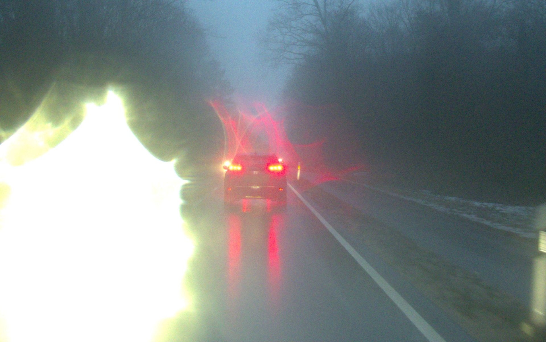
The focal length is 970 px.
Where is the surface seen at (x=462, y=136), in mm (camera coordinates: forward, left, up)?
(43669, -8589, 1377)

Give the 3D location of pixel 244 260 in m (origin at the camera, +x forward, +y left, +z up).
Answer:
(26.06, 0.71, -2.45)

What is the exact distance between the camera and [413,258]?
48.3ft

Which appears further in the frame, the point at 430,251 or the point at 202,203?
the point at 202,203

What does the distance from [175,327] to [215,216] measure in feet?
56.4

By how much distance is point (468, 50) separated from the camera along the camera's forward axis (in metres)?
44.7

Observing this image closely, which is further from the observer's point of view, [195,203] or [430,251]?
[195,203]

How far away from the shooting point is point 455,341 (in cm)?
782

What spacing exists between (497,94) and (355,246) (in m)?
30.1

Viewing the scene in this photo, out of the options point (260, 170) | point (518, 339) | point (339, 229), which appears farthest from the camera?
point (260, 170)

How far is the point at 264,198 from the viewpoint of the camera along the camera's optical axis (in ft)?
85.7

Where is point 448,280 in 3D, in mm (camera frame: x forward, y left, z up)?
(12067, -2197, -1383)

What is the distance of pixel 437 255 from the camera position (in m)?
15.8

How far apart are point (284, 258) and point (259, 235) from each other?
905 millimetres

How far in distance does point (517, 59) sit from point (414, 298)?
119ft

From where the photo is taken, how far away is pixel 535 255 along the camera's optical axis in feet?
27.8

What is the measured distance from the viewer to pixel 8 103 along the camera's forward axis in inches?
1571

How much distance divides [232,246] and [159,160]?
106 feet

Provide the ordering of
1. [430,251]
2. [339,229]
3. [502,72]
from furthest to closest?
[502,72] > [339,229] > [430,251]

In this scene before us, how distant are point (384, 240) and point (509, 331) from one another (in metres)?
8.66

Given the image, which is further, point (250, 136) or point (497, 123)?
point (497, 123)

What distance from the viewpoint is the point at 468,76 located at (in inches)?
1771

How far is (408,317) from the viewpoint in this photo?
9.54 metres
